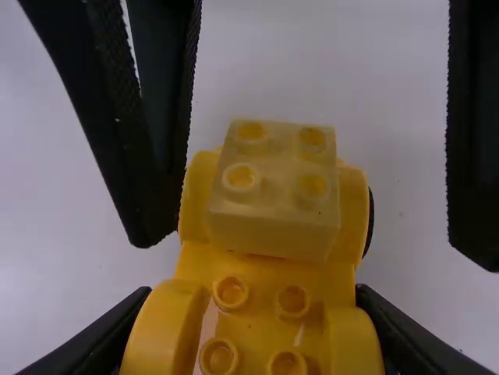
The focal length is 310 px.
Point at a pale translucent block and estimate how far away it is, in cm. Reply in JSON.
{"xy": [275, 191], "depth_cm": 7.8}
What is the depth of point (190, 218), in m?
0.092
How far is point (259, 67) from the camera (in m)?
0.171
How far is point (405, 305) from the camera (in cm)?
10.0
